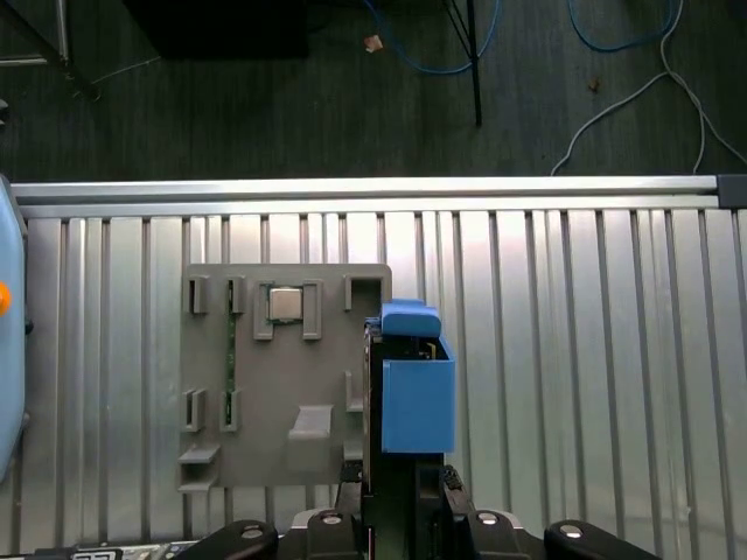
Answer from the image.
Please work out how wide the small square processor chip at (286, 306) is.
a: 1.2 in b: 0.6 in
Answer: a: 1.2 in
Give me the depth of the small square processor chip at (286, 306).
a: 17.7 in b: 28.2 in
Answer: a: 17.7 in
